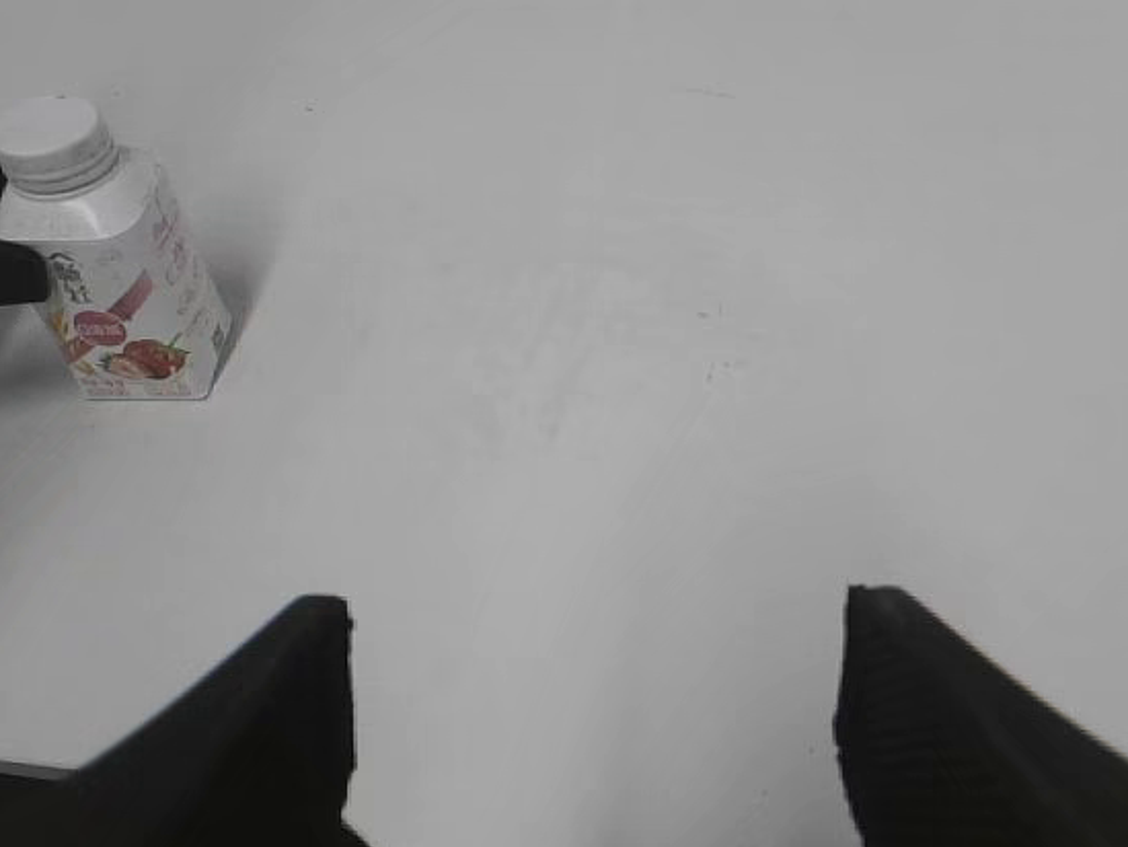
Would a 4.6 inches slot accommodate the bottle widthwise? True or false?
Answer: True
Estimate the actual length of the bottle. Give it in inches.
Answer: My estimate is 5.0 inches.
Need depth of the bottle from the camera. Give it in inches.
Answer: Approximately 15.4 inches.
